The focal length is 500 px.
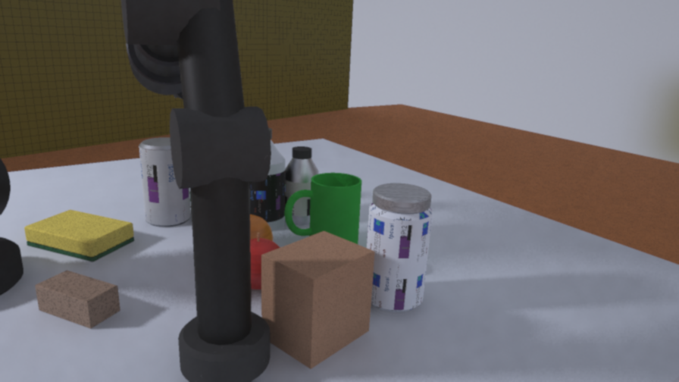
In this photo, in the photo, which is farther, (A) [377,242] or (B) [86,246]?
(B) [86,246]

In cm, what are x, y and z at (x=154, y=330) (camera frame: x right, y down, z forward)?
(-18.2, 13.7, 48.9)

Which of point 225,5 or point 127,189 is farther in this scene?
point 127,189

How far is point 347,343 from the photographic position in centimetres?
47.8

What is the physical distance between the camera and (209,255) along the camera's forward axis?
0.389 meters

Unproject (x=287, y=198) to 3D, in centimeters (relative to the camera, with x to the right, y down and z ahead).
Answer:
(-7.9, 1.1, 75.7)

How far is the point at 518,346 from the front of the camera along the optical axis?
0.490 metres

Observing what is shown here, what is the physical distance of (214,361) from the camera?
0.400 meters

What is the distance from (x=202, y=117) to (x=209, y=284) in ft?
0.439

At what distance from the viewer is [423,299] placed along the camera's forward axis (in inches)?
22.40

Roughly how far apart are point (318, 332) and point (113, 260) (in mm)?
328

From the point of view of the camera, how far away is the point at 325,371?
0.442 meters

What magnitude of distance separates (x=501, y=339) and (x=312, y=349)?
7.77 inches

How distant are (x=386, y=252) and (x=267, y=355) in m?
0.160

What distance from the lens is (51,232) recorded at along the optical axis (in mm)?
631

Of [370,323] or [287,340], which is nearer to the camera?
[287,340]

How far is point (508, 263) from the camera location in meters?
0.668
